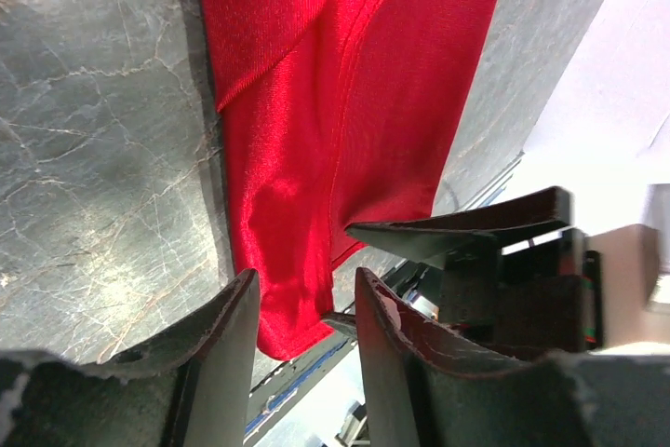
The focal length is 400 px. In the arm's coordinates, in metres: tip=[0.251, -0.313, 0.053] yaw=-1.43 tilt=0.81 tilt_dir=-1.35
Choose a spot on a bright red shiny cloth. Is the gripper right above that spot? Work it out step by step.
Bright red shiny cloth: pixel (343, 74)
Spot straight below the gripper: (239, 224)
Offset right in the image ≈ 0.062 m
Offset up in the image ≈ 0.042 m
Image right, in the arm's axes = (cos(yaw), sin(yaw)) = (cos(-1.43), sin(-1.43)) = (0.140, -0.990)
Image up, in the arm's axes = (-sin(yaw), cos(yaw)) = (0.990, 0.140)
Move = offset right × image right + offset up × image up = 0.062 × (0.140, -0.990) + 0.042 × (0.990, 0.140) = (0.050, -0.055) m
Goal = tip + move = (0.251, -0.313) + (0.050, -0.055) = (0.301, -0.368) m
Length of the move = √(0.050² + (-0.055)²) = 0.074 m
Lined up (within 0.02 m)? 0.074 ≥ 0.02, so no
